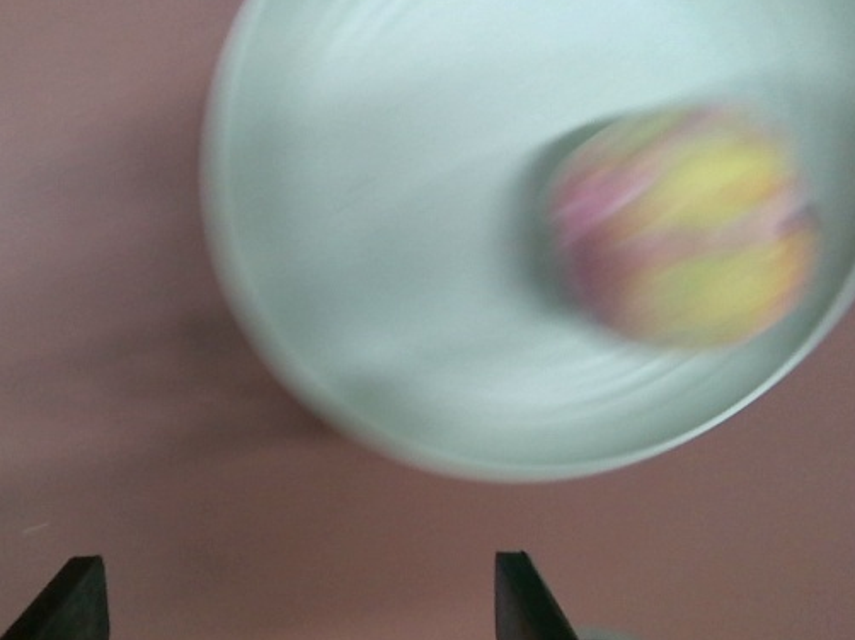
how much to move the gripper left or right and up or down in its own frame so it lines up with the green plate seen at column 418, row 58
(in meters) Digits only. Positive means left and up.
[-0.038, 0.145]
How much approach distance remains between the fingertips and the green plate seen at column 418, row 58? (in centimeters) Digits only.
8.7
